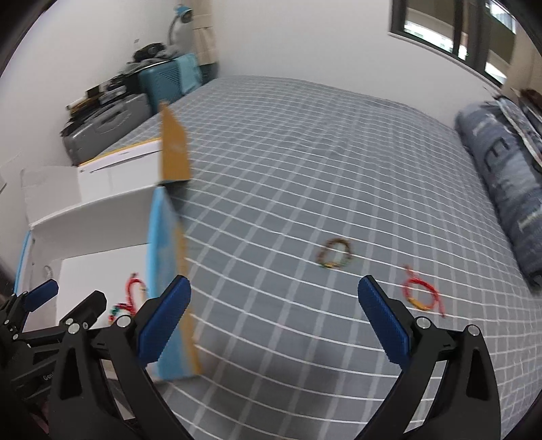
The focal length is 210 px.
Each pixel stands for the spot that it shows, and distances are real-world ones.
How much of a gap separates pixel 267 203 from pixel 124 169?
37.4cm

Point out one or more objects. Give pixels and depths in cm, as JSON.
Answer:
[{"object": "bedspread", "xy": [271, 162], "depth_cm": 51.2}]

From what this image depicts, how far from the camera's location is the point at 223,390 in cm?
18.9

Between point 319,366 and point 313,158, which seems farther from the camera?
point 313,158

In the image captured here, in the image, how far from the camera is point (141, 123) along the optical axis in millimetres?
774

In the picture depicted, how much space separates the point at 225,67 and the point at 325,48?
62.5 cm

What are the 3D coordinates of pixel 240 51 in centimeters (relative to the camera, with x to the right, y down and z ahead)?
(-21.0, -98.6, 91.2)

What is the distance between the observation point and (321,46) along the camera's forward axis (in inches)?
30.07

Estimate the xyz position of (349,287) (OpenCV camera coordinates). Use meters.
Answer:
(0.108, 0.101, 0.288)

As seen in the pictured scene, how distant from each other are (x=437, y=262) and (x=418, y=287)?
8.8 cm

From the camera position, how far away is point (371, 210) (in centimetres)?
40.8

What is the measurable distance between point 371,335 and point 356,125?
72.7 cm

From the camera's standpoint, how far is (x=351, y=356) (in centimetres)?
21.9

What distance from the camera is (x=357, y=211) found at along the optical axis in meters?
0.405

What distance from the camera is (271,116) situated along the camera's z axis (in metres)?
0.725

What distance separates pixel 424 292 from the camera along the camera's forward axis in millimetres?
272

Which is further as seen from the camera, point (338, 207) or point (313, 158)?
point (313, 158)
